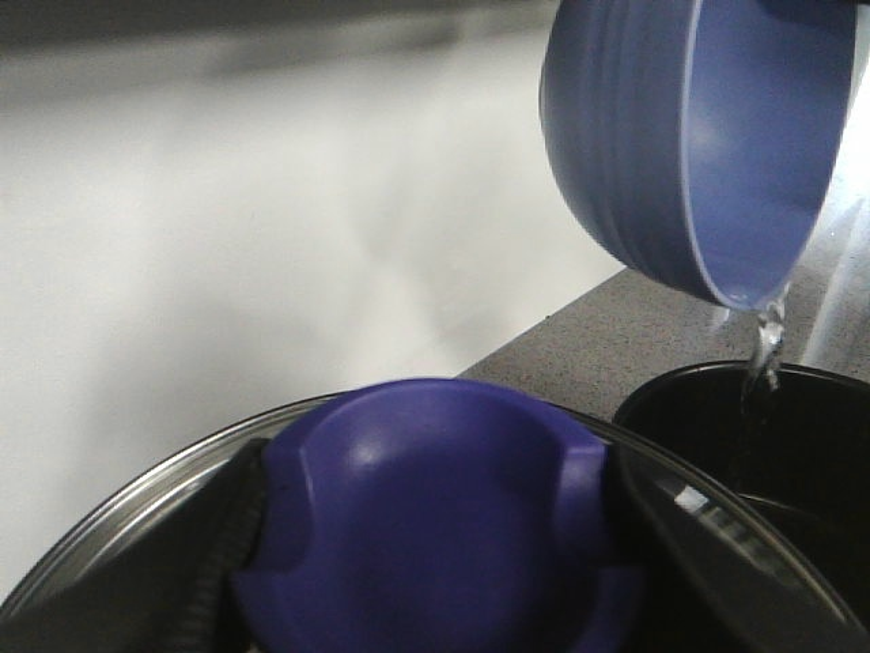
fingertips to the blue bowl seen at (708, 105):
Right by 0.125 m; up by 0.047 m; forward by 0.213 m.
